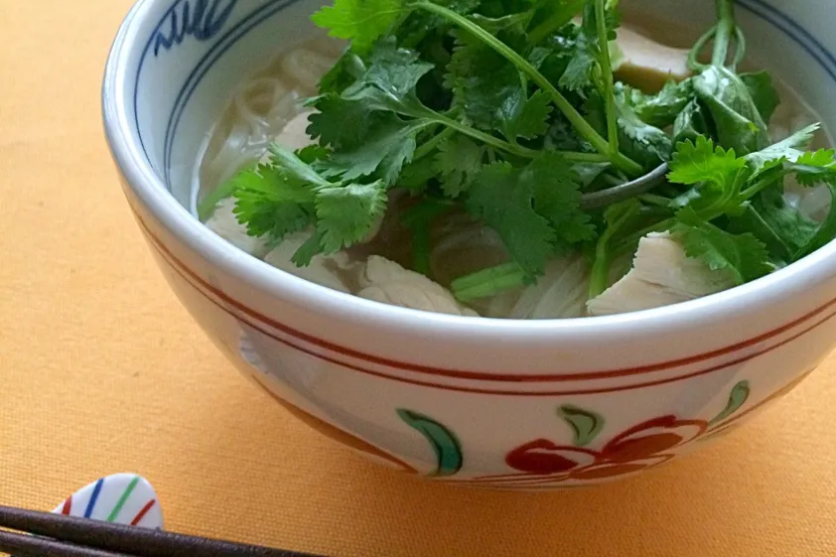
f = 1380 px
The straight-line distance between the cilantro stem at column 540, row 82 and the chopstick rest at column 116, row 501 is 12.1 cm.
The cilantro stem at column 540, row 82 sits 27.2 cm from the camera.
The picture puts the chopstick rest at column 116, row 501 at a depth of 28.2 cm.
